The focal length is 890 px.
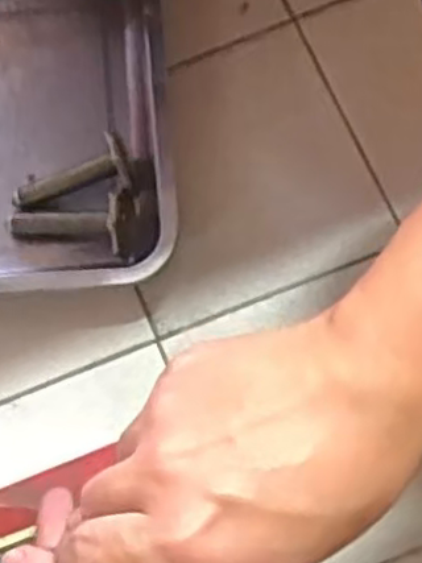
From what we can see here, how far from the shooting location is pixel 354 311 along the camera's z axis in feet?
0.957

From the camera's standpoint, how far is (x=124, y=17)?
699mm

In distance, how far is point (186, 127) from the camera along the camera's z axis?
0.684 metres

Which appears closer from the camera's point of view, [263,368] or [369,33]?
[263,368]

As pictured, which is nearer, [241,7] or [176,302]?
[176,302]

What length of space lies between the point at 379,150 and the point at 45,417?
12.44 inches

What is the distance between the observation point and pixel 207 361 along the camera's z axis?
0.977 feet

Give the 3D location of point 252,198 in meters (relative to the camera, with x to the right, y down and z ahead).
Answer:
(0.030, -0.063, 0.680)

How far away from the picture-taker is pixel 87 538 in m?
0.290

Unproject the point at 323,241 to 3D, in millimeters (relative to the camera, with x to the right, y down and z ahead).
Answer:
(82, -29, 669)

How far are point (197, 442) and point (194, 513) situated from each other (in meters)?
0.022

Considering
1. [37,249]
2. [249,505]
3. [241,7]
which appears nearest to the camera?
[249,505]

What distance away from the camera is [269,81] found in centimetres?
69.5

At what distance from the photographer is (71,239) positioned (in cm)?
65.3

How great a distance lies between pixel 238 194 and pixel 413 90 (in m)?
0.154

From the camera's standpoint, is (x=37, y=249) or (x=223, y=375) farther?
(x=37, y=249)

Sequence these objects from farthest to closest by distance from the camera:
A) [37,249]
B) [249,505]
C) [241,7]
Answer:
1. [241,7]
2. [37,249]
3. [249,505]

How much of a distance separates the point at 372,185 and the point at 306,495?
0.438 metres

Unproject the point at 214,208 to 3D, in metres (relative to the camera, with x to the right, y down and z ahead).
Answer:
(0.002, -0.055, 0.676)

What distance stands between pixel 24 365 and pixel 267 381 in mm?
383

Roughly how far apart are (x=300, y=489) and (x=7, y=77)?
1.666 feet

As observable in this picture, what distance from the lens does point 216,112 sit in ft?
2.265

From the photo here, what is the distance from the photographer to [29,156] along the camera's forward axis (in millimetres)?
672
